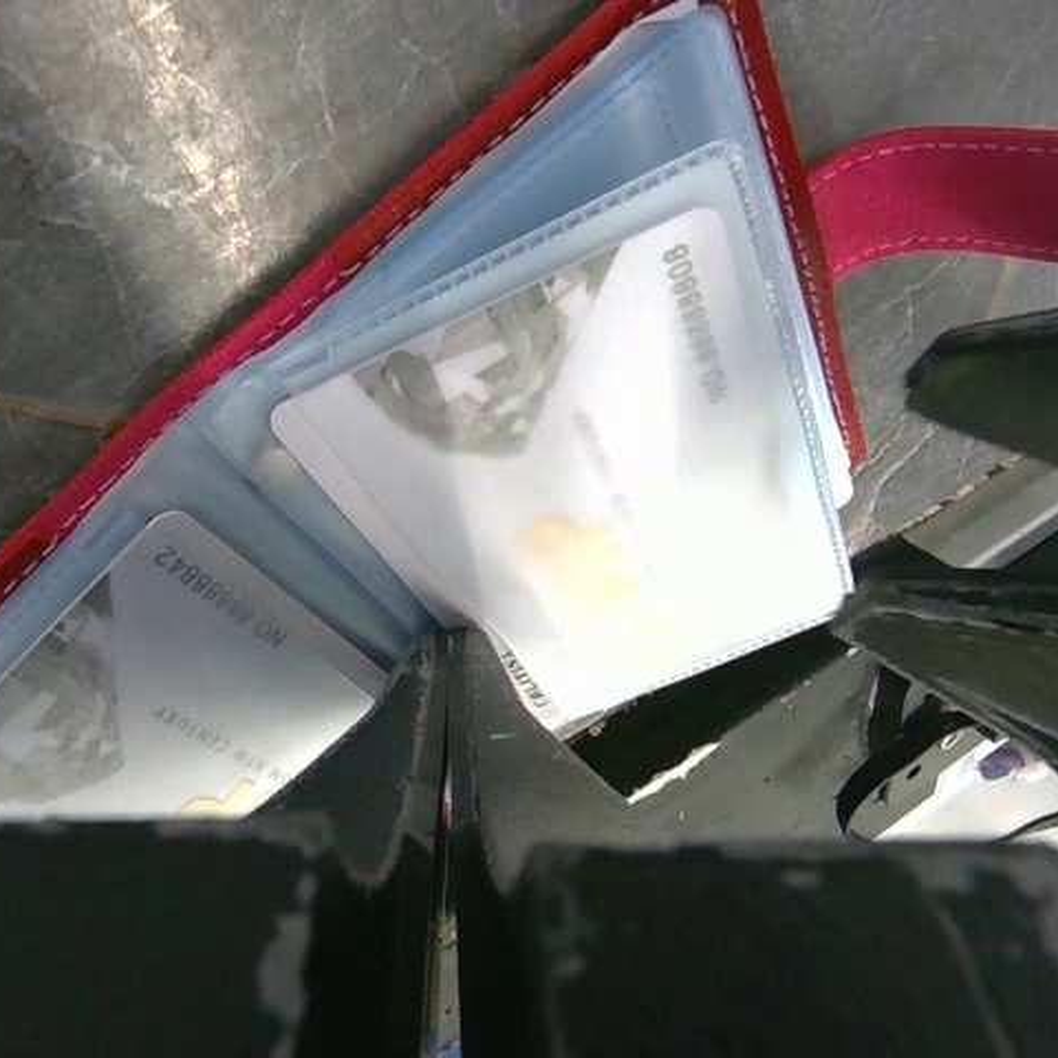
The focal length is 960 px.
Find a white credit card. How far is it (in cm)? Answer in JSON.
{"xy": [558, 452], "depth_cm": 11.9}
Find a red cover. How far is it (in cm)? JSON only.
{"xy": [882, 221], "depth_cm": 14.2}
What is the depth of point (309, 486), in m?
0.115
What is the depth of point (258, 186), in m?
0.099
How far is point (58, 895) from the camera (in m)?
0.032
